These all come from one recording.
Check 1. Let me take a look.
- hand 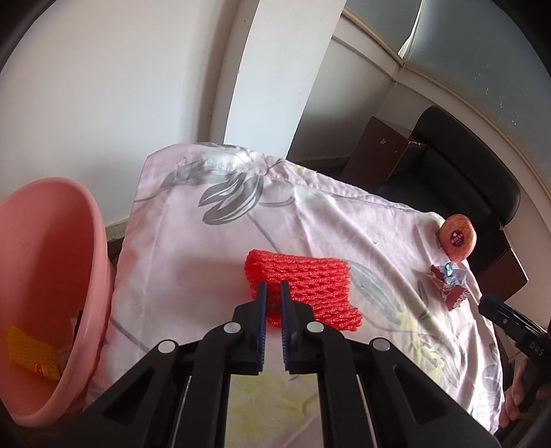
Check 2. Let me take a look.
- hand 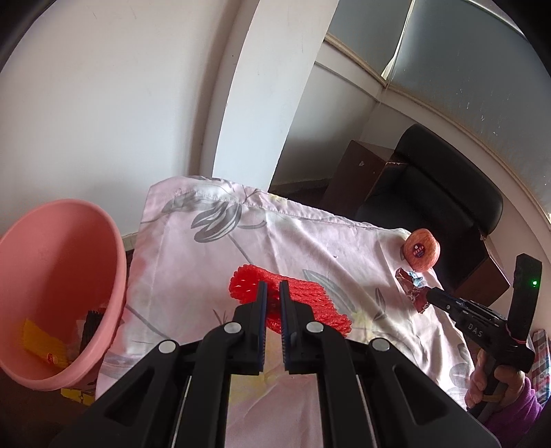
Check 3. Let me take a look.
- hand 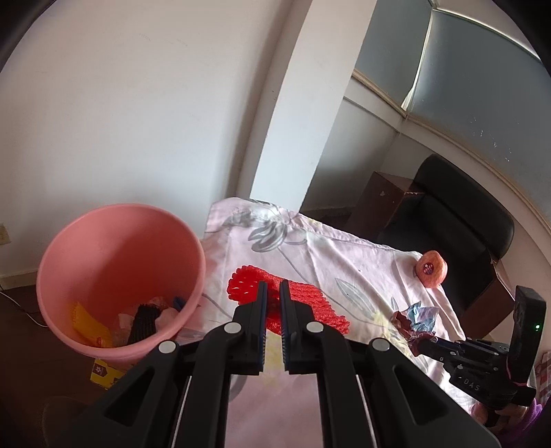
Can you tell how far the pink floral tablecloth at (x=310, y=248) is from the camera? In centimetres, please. About 37 centimetres.
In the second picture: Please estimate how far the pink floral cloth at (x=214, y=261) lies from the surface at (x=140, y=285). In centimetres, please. My estimate is 9 centimetres.
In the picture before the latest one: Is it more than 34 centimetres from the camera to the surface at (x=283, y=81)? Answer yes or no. Yes.
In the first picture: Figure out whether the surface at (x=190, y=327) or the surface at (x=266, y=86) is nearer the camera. The surface at (x=190, y=327), by the look of it.
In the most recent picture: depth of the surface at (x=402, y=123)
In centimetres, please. The depth is 127 centimetres.
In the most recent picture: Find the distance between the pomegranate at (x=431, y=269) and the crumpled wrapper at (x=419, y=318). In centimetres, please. ~22 centimetres
